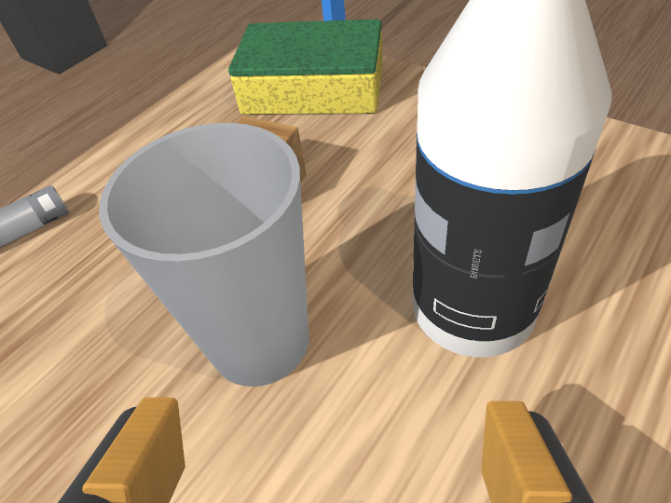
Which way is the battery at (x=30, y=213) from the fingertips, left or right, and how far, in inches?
I'd say 7.9 in left.
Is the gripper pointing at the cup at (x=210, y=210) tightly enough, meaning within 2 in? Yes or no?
No.
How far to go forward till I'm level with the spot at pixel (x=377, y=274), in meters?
0.190 m.
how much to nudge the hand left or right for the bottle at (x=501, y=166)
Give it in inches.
Probably 2.0 in right.
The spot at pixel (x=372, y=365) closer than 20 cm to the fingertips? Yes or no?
Yes.
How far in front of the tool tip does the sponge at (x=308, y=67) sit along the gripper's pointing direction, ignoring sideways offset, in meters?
0.303 m.
